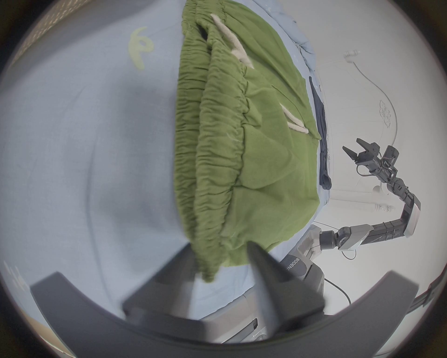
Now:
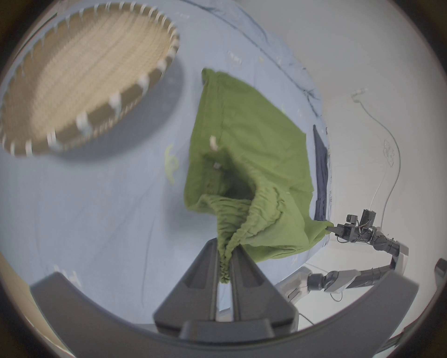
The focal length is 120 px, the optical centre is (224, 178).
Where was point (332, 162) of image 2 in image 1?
[327, 120]
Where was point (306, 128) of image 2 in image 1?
[304, 75]
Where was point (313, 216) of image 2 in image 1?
[318, 168]
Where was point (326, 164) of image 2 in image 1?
[323, 119]
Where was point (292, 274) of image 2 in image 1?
[304, 233]
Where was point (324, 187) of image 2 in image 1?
[324, 142]
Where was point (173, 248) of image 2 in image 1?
[142, 197]
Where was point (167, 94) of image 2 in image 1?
out of view
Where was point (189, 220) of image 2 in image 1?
[171, 134]
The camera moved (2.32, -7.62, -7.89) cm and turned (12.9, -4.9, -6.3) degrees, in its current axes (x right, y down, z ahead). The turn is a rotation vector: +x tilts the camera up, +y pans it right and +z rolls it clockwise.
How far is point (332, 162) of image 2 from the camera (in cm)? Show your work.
In image 1: (327, 120)
Lens distortion: too large to triangulate
Depth ≈ 83.2 cm
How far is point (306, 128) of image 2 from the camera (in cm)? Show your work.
In image 1: (304, 75)
Lens distortion: too large to triangulate
Depth ≈ 51.4 cm
